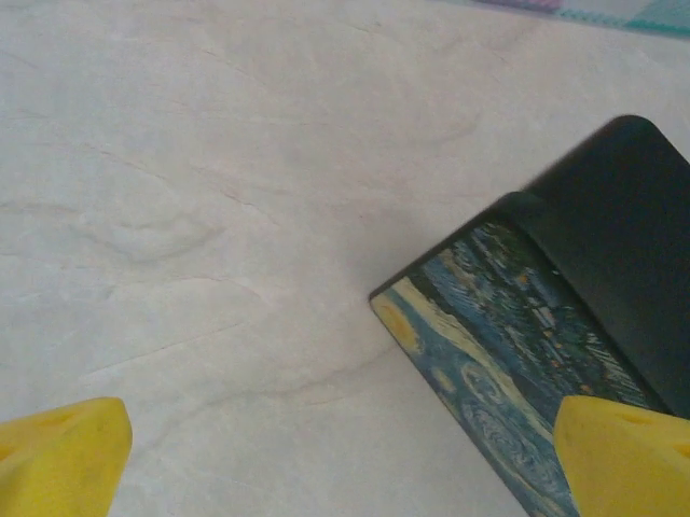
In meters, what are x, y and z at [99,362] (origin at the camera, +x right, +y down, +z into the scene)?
(-0.153, 0.066, 0.268)

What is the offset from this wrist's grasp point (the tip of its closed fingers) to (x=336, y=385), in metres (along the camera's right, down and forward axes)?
(-0.002, 0.051, 0.197)

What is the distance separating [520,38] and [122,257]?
15.73 inches

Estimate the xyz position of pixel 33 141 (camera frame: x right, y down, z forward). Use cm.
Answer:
(-21.6, -8.4, 29.6)

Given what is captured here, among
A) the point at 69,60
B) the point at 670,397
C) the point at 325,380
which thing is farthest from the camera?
the point at 69,60

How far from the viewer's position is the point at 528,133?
1.223ft

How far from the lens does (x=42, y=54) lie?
0.314 meters

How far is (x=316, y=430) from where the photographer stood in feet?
0.920

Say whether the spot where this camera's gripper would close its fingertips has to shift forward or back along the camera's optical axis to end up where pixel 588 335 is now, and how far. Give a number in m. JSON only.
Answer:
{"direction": "forward", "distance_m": 0.058}

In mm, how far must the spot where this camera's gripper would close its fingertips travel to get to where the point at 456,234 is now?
112

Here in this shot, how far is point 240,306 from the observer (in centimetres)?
29.2

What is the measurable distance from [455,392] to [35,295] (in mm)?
279

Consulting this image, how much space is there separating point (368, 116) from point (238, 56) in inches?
4.55

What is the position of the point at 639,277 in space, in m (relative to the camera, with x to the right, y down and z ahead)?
(0.105, 0.006, 0.147)

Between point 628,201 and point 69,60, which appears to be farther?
point 69,60

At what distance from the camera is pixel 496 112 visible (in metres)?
0.373

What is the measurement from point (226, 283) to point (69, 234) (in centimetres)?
11.1

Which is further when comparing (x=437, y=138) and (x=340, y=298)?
(x=437, y=138)

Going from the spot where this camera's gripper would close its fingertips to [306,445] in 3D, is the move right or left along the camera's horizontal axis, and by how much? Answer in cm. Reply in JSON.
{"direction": "left", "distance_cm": 2.2}

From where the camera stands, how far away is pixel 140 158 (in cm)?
30.6

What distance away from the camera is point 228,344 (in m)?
0.285

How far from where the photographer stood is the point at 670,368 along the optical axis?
0.142 metres

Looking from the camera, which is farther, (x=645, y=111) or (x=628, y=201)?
(x=645, y=111)

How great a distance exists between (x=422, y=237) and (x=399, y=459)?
0.527 ft

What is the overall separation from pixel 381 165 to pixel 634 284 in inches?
8.74

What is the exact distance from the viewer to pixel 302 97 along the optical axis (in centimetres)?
34.2

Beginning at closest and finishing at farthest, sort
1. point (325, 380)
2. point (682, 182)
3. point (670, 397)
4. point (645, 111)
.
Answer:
point (670, 397), point (682, 182), point (325, 380), point (645, 111)
